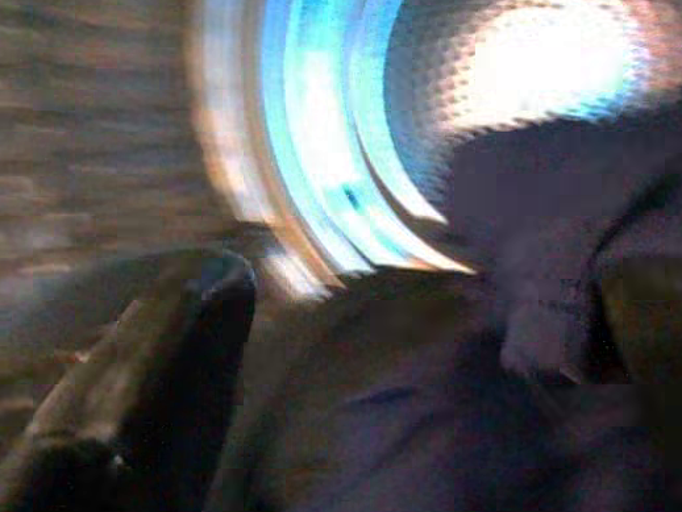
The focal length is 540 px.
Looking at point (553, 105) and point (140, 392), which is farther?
point (553, 105)

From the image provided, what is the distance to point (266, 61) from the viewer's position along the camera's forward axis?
1.715 feet

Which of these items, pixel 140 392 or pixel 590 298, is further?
pixel 590 298

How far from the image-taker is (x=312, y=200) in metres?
0.553

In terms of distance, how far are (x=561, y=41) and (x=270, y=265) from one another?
13.41 inches

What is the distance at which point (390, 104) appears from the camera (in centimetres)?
54.0

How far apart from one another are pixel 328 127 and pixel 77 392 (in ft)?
1.659

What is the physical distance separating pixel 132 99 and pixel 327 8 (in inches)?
7.76

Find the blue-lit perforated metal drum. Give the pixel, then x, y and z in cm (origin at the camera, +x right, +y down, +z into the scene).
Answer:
(541, 54), at (18.1, -18.1, 47.5)

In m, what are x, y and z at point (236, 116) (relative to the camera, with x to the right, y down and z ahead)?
(-0.101, -0.135, 0.528)

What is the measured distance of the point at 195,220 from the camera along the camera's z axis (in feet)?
1.700

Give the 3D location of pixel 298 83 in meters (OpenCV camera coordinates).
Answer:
(-0.041, -0.169, 0.532)

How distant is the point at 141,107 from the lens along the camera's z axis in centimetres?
47.6

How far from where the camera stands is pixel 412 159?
54.6 centimetres

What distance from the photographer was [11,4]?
393 millimetres

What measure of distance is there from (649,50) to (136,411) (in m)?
0.497

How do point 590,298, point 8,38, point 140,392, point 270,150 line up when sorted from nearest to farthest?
1. point 140,392
2. point 590,298
3. point 8,38
4. point 270,150

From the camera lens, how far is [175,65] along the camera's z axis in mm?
493

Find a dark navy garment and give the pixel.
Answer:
(515, 291)
